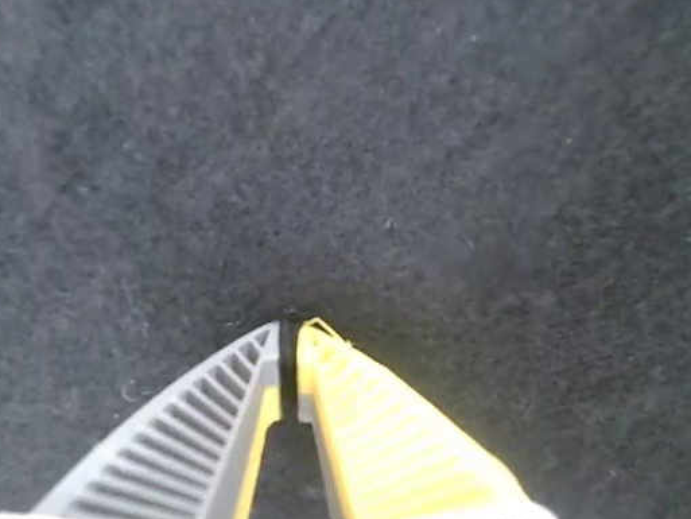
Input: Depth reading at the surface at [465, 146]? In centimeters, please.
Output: I'd estimate 9.9 cm.
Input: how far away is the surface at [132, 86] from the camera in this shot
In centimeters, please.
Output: Depth: 9.2 cm.
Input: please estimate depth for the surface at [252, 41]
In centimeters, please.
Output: 9.0 cm or so.
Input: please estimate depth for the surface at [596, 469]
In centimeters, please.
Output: Maybe 13.0 cm.
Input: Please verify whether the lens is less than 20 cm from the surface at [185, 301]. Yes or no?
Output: Yes.
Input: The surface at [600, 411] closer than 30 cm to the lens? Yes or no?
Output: Yes.
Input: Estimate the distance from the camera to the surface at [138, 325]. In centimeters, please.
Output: It's about 11.0 cm away.
